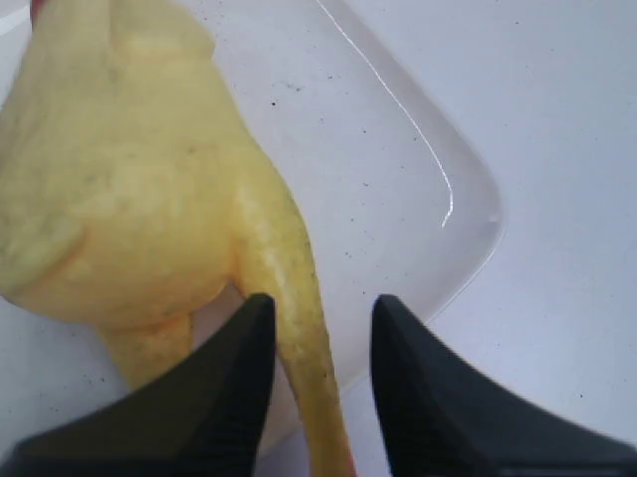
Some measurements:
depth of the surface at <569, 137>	233 mm
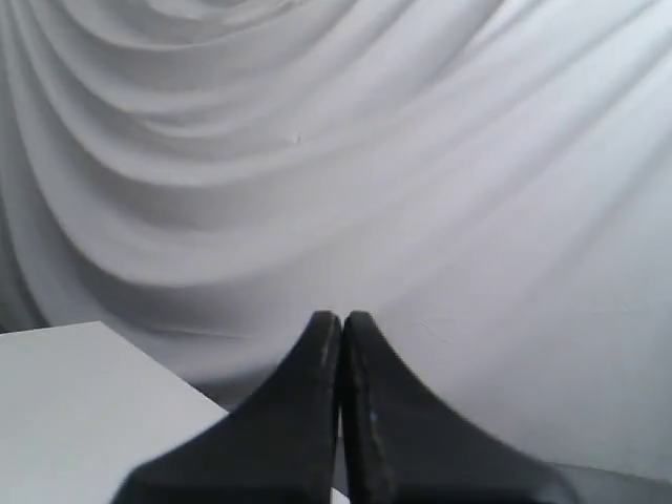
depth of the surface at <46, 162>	1252 mm
